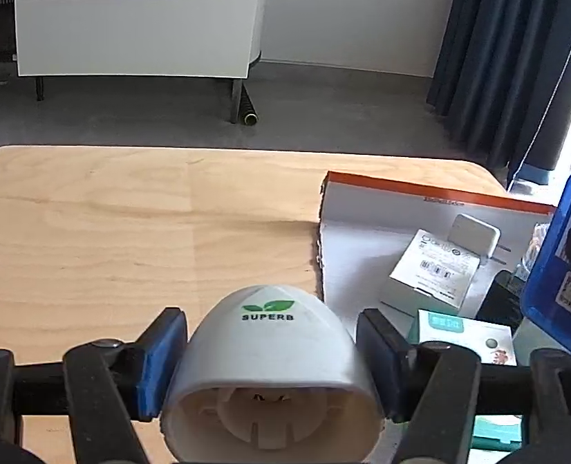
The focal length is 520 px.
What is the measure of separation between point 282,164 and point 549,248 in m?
0.388

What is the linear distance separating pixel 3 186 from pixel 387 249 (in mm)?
352

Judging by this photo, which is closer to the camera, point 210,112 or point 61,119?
point 61,119

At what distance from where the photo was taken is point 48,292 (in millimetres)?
336

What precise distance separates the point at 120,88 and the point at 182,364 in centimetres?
157.1

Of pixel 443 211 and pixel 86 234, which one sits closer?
pixel 86 234

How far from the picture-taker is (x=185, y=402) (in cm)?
11.0

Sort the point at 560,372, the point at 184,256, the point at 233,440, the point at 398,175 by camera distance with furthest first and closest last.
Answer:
the point at 398,175, the point at 184,256, the point at 233,440, the point at 560,372

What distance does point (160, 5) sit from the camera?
1.093 m

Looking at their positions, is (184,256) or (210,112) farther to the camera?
(210,112)

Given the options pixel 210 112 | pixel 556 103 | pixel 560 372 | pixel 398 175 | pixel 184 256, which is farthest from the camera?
pixel 210 112

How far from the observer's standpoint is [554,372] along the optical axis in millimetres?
86

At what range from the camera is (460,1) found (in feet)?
4.901

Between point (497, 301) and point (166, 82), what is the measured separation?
1462 millimetres

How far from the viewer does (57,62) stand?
3.670 feet

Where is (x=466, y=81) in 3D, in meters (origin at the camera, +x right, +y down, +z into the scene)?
(0.551, -0.450, 1.450)

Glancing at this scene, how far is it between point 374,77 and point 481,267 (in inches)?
58.47

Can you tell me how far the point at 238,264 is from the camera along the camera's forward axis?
1.289ft

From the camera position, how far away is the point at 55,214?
16.07 inches

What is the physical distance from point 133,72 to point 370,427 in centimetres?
122.5

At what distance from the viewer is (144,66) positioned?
118.2 cm

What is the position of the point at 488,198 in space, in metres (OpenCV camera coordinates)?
(0.181, -0.029, 0.437)

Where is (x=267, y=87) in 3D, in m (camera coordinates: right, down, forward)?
(-0.058, -0.482, 1.683)
